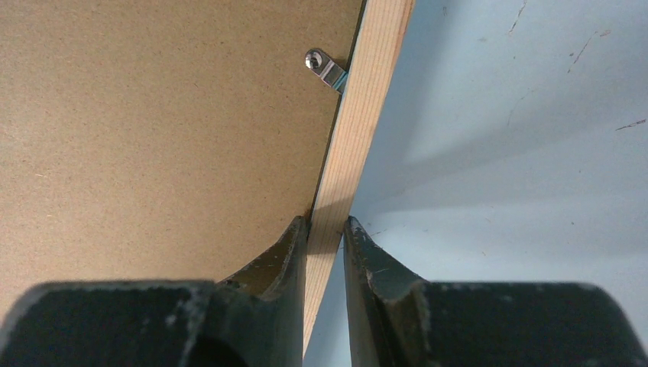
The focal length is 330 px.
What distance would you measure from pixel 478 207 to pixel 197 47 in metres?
0.14

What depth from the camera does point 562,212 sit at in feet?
0.49

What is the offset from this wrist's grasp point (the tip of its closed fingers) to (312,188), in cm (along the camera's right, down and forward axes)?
(-0.6, -1.6, 0.2)

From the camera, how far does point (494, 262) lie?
0.537ft

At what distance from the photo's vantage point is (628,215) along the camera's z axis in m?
0.15

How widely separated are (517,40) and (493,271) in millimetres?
109

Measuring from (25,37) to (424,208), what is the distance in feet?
0.57

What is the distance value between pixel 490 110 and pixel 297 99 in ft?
0.26

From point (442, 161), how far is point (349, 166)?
1.74 inches

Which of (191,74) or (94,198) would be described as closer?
(191,74)

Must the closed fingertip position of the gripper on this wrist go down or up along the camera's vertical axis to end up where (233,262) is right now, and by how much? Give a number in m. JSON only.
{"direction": "down", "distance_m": 0.023}

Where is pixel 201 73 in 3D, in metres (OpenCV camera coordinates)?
(-0.049, -0.044, 0.128)

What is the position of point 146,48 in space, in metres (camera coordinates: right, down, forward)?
(-0.069, -0.052, 0.124)

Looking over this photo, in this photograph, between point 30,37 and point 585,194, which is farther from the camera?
point 585,194

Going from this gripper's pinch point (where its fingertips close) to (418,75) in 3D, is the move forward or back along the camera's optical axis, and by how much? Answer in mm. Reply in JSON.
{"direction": "back", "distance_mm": 20}

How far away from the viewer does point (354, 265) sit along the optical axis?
9.2 cm

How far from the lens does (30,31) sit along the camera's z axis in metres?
0.12

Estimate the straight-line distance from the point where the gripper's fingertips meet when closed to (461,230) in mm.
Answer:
66

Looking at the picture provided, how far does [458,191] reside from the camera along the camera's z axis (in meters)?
0.15

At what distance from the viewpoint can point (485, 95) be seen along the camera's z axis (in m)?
0.13

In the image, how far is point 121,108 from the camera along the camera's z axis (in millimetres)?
134

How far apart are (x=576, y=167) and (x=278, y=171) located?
0.13 m

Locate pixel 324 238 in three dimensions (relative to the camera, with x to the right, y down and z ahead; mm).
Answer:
(-1, 24, 144)

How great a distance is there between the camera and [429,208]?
154 mm

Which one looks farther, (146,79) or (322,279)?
(322,279)
